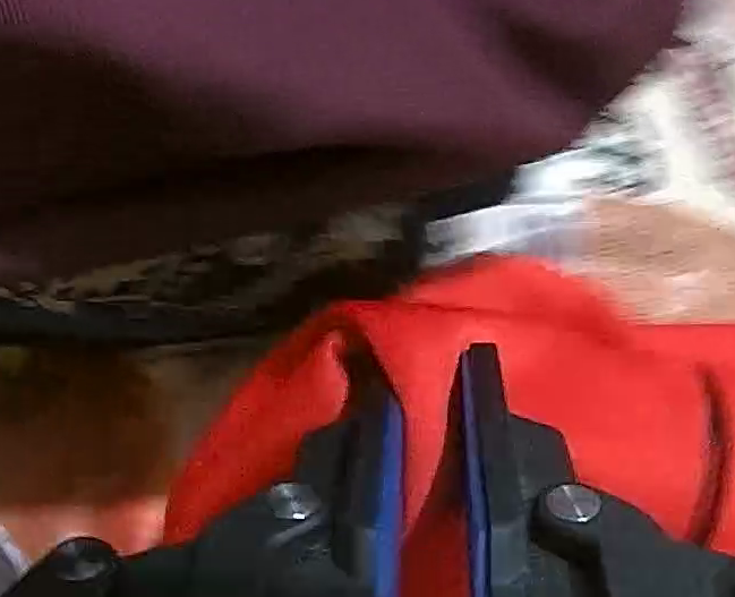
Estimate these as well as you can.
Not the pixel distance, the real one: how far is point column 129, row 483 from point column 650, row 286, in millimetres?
Approximately 239 mm
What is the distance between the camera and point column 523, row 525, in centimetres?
Approximately 8.0 cm
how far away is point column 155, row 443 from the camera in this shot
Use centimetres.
Approximately 25.4 cm
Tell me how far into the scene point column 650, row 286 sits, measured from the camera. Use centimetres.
Approximately 30.3 cm
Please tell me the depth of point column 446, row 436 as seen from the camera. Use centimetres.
Approximately 10.7 cm
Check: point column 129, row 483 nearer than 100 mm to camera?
No
